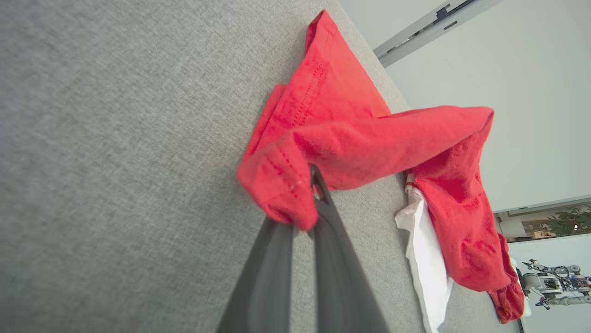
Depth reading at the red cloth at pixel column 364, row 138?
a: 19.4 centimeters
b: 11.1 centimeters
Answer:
b
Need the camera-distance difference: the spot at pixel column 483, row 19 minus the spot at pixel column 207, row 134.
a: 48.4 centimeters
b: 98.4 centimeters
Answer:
a
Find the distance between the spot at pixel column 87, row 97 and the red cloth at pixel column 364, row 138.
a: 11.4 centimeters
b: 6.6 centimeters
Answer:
a
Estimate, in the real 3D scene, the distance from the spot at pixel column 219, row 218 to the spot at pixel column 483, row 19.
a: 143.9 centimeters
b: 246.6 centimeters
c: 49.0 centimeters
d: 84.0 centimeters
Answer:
d
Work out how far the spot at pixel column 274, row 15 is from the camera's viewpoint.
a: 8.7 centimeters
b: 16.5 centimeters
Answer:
b
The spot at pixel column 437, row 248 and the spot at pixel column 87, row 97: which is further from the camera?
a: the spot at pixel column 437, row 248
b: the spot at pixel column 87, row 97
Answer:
a
